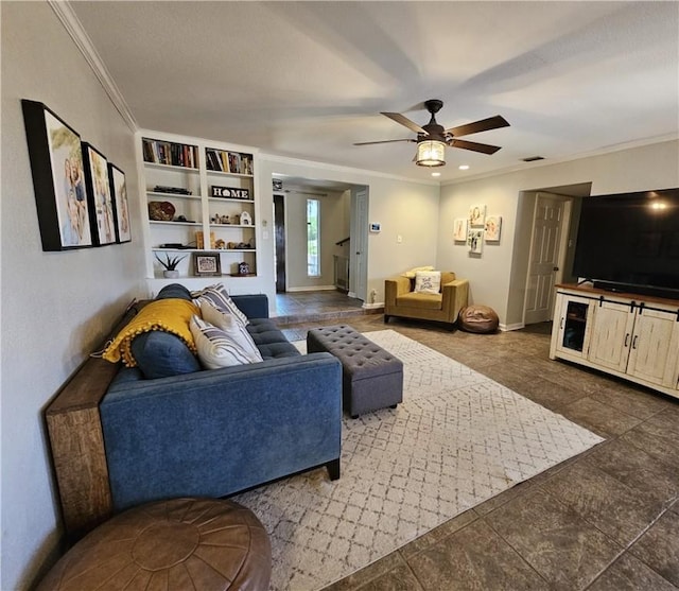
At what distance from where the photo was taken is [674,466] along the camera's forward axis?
6.07ft

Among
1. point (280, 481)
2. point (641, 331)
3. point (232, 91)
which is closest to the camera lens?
point (280, 481)

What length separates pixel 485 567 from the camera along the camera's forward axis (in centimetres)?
127

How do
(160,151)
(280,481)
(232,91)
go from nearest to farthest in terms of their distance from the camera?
(280,481), (232,91), (160,151)

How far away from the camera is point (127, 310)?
2.37m

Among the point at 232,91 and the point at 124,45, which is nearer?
the point at 124,45

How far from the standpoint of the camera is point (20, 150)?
1043 mm

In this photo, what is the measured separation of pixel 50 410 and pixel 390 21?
7.17 feet

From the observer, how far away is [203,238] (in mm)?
3834

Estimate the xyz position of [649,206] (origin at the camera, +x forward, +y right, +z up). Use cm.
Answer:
(281, 279, 80)

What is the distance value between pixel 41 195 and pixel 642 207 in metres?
4.24

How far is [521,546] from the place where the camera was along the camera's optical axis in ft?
4.42

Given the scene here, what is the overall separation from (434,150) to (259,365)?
2.09 m

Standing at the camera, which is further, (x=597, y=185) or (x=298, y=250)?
(x=298, y=250)

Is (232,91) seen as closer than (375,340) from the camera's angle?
Yes

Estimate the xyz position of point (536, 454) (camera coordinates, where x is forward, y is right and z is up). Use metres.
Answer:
(1.93, 1.22, -0.98)

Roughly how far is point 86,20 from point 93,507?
2223mm

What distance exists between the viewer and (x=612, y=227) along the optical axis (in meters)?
3.07

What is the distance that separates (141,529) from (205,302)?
1.32m

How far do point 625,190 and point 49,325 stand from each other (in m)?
4.77

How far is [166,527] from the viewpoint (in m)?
1.05

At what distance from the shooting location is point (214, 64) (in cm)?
193

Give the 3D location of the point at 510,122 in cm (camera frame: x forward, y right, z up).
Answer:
(277, 152, 154)
